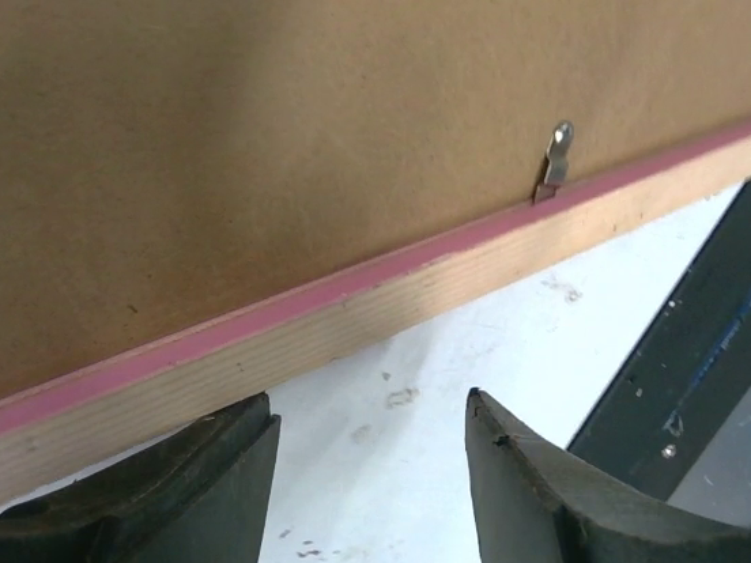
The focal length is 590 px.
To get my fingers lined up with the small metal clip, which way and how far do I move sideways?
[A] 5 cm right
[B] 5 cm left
A
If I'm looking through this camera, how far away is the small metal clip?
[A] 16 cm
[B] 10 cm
A
